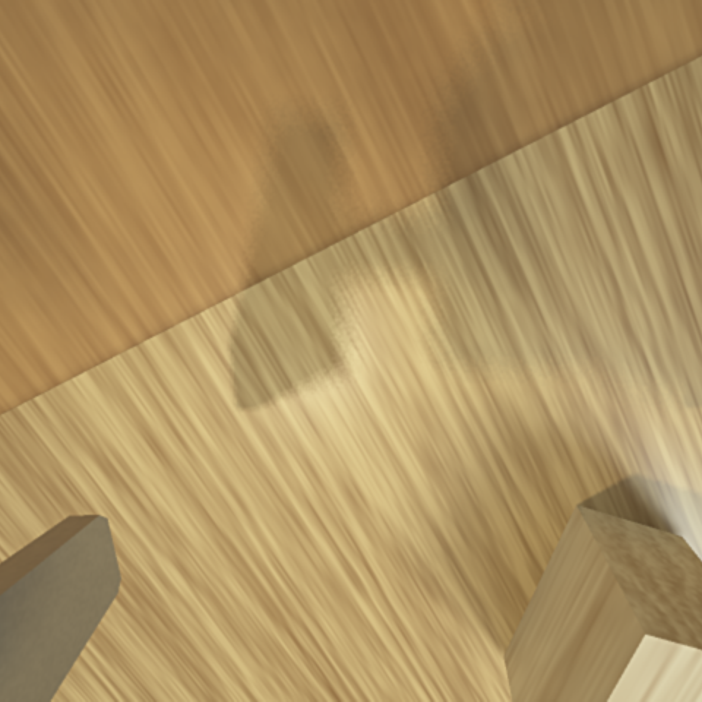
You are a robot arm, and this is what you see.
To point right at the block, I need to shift 4.1 cm right and 2.5 cm down.
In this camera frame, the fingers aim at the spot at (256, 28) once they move up.
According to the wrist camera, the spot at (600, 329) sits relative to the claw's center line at 2.3 cm up.
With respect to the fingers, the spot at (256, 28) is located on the left.
